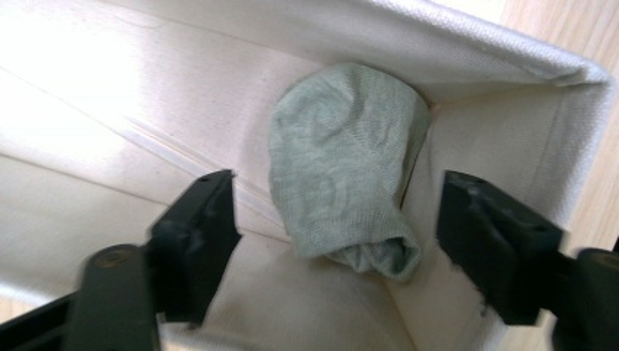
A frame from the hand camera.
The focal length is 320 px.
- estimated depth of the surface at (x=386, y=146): 12.2 centimeters
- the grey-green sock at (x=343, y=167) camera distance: 11.9 centimeters
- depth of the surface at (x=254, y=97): 17.0 centimeters
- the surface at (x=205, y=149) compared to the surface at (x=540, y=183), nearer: the surface at (x=540, y=183)
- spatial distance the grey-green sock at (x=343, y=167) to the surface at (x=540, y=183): 6.1 centimeters
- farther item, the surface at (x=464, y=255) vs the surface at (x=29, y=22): the surface at (x=29, y=22)
